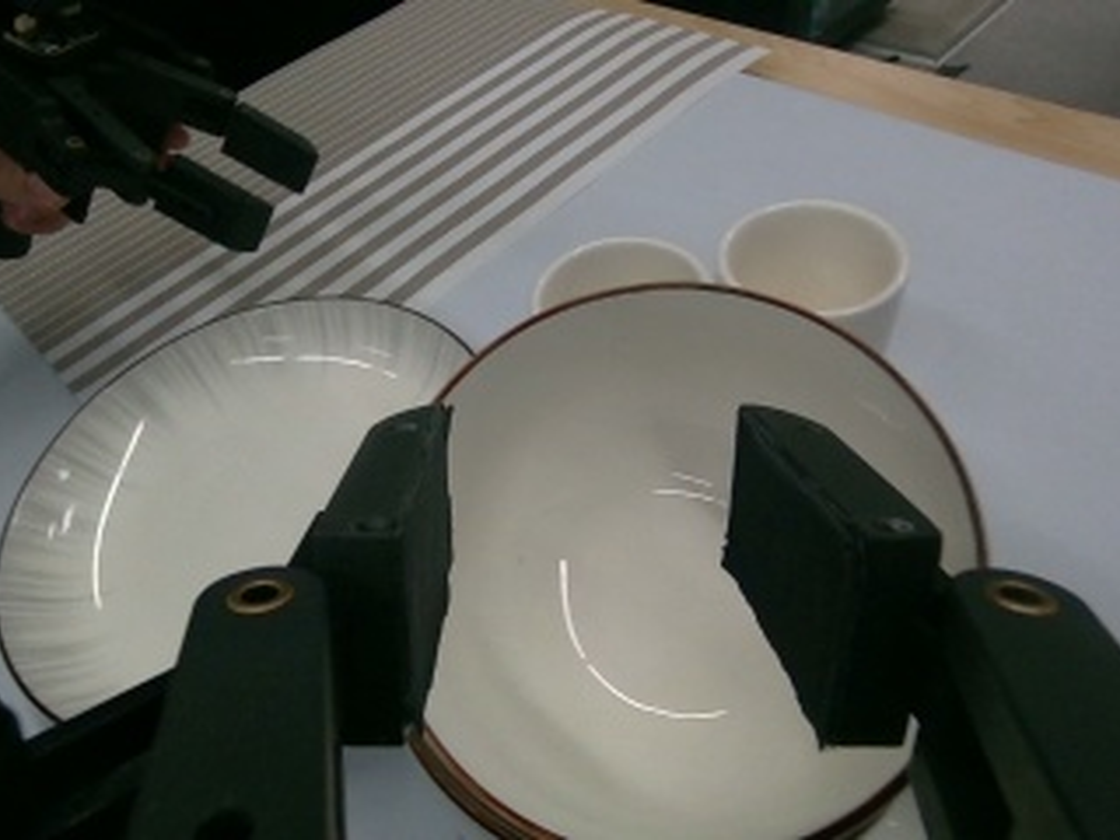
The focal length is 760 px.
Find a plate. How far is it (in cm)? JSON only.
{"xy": [190, 470], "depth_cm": 31.7}
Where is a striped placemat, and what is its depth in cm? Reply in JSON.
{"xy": [477, 99], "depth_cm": 50.2}
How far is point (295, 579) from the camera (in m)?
0.072
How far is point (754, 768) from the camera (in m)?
0.162
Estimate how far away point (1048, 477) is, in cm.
27.1
